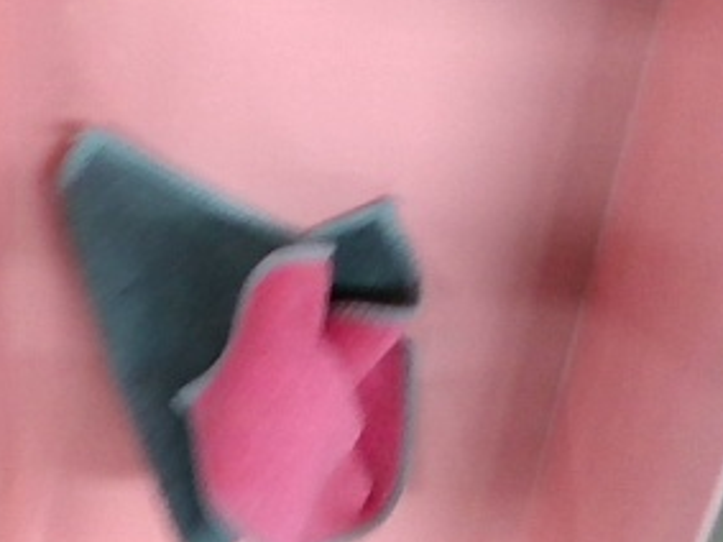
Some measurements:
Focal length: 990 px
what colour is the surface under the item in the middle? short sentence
The surface looks light pink.
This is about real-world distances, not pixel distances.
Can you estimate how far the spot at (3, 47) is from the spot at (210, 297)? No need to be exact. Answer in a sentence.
The direct distance between the spot at (210, 297) and the spot at (3, 47) works out to 11 centimeters.
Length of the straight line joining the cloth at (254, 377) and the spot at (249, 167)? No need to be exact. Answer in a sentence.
In the real scene, the cloth at (254, 377) and the spot at (249, 167) are separated by 8 centimeters, point to point.
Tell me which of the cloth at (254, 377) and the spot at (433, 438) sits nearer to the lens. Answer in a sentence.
Of the cloth at (254, 377) and the spot at (433, 438), the one in front from the camera's view is the cloth at (254, 377).
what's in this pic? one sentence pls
A blurry close-up of dark teal and bright pink fabric bunched together on a pinkish surface.
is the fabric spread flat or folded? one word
Folded
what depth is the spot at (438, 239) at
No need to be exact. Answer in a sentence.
The distance from the camera to the spot at (438, 239) is 38 centimeters.
